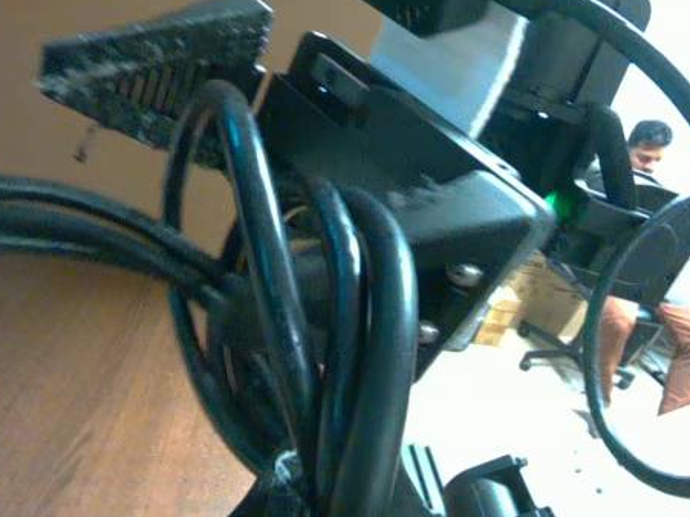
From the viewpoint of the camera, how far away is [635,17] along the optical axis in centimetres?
21.1

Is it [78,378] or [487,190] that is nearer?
[487,190]

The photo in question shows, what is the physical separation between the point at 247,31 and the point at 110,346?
576mm

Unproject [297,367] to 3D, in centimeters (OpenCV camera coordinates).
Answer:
(-0.7, 1.5, 7.0)

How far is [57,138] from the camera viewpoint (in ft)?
2.484

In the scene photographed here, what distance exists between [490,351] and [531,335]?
443mm

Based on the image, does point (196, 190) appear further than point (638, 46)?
Yes

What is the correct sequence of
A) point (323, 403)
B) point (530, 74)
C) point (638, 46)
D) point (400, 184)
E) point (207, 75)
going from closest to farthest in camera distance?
point (323, 403) < point (638, 46) < point (400, 184) < point (207, 75) < point (530, 74)

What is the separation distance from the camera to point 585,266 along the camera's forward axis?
23.0cm

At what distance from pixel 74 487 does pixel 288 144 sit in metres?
0.434

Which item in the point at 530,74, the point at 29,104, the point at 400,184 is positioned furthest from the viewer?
the point at 29,104

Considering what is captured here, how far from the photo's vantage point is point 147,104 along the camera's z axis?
6.65 inches

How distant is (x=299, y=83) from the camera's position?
0.195 meters

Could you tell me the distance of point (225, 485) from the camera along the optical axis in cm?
50.0

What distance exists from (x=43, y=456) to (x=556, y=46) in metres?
0.546

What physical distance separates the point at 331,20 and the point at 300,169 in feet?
2.030

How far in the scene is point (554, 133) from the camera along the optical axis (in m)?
0.232

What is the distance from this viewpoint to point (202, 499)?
18.88 inches

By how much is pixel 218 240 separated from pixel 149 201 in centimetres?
12.7

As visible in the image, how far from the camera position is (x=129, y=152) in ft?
2.542

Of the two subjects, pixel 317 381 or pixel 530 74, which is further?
pixel 530 74

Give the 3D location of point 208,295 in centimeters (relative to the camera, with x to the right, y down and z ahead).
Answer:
(-2.7, 0.8, 10.1)

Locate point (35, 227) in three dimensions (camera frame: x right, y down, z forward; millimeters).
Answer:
(-55, -6, 88)
